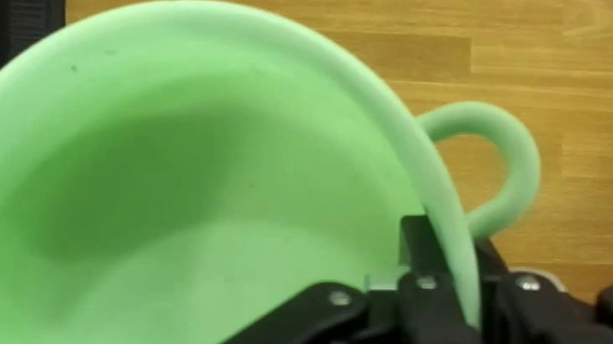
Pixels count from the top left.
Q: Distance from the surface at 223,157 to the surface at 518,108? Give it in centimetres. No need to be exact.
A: 23 centimeters
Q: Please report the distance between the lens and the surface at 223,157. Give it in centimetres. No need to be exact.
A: 20 centimeters
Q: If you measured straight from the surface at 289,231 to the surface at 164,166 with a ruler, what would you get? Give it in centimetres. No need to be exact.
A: 4 centimeters
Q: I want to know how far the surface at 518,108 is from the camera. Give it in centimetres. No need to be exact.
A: 37 centimeters
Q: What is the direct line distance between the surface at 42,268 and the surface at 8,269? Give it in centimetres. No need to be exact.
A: 1 centimeter
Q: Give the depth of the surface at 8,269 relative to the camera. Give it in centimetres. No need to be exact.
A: 18 centimeters
